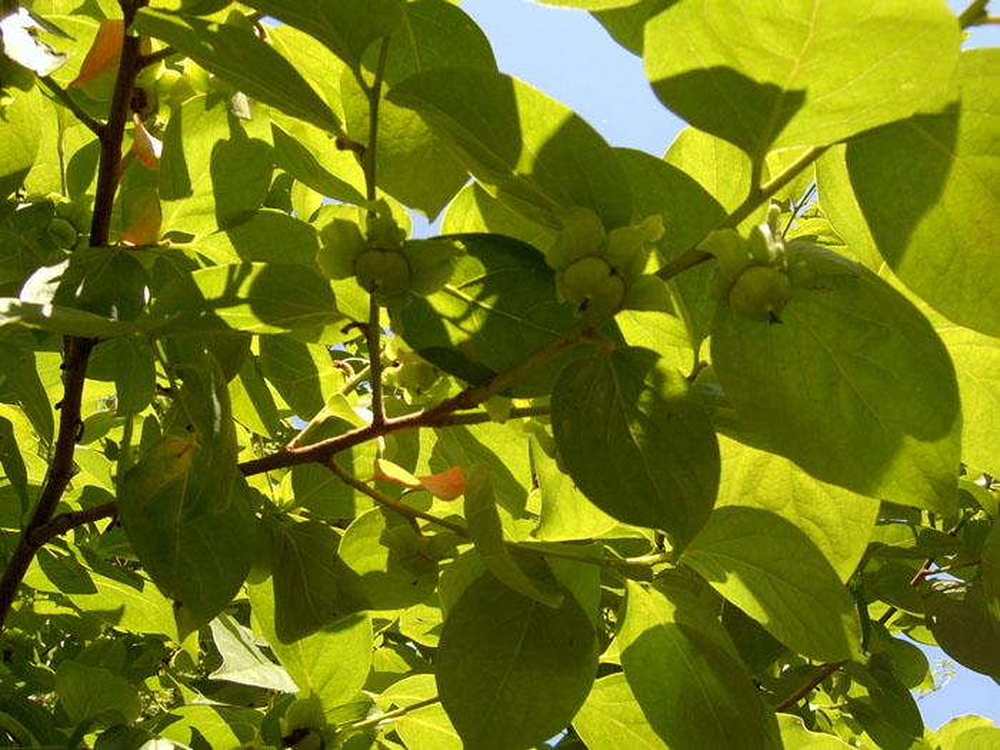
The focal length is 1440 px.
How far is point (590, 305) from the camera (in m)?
0.499
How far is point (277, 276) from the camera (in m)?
0.545
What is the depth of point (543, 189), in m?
0.517
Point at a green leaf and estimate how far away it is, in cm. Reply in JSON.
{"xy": [846, 385], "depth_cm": 50.7}
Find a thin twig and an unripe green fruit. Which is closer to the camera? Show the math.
Thin twig: pixel (420, 417), depth: about 57.1 cm
Unripe green fruit: pixel (760, 293), depth: about 47.9 cm
Depths: 47.9 < 57.1
Answer: unripe green fruit
